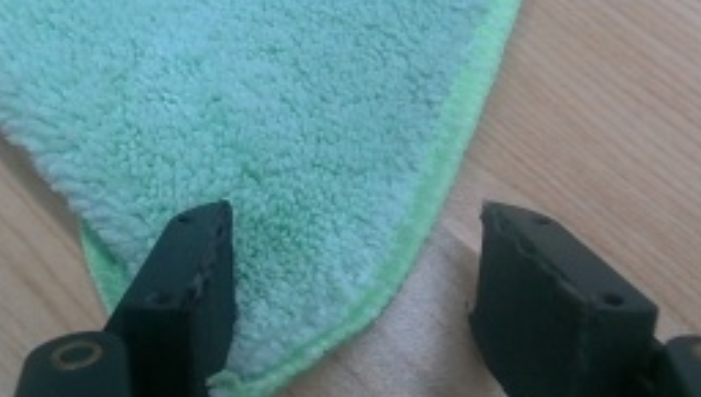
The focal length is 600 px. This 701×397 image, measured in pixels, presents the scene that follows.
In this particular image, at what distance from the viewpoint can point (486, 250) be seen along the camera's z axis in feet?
0.30

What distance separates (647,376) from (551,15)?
0.302ft

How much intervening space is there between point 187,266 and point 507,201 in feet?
0.23

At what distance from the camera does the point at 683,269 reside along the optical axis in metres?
0.12

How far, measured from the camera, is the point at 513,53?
5.25 inches

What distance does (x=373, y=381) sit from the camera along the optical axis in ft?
0.35

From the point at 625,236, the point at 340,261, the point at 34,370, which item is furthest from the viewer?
the point at 625,236

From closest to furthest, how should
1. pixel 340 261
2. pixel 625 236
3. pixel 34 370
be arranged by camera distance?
1. pixel 34 370
2. pixel 340 261
3. pixel 625 236

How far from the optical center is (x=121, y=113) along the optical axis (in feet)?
0.34

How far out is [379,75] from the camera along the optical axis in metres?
0.11

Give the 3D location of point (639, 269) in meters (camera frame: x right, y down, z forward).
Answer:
(0.054, 0.014, 0.116)

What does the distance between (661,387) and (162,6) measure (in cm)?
10.5

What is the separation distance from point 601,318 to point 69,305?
90 mm

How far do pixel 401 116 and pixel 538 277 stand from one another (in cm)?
4.2

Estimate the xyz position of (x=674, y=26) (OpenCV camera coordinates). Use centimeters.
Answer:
(7.1, -3.8, 13.8)

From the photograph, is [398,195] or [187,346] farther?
[398,195]

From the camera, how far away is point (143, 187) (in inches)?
3.88

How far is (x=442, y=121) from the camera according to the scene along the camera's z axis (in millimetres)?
112

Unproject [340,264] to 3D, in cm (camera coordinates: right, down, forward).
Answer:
(-0.2, 1.1, 9.7)

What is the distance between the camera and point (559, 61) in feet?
0.44

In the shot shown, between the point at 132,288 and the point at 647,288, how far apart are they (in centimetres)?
9.4
